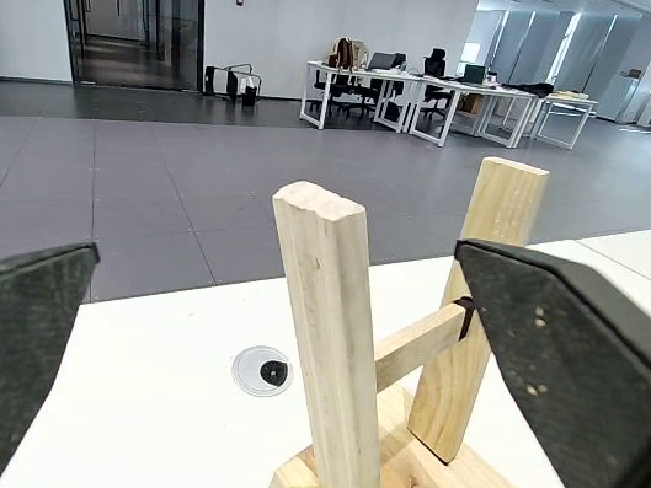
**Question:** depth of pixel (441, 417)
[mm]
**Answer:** 288 mm

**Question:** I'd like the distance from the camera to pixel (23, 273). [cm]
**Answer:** 6.8 cm

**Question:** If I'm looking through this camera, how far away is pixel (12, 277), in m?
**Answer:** 0.065 m

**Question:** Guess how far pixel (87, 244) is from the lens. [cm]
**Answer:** 9.0 cm

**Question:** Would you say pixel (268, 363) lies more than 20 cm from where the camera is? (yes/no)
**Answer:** Yes

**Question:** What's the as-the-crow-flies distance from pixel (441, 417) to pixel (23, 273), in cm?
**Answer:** 29.1 cm

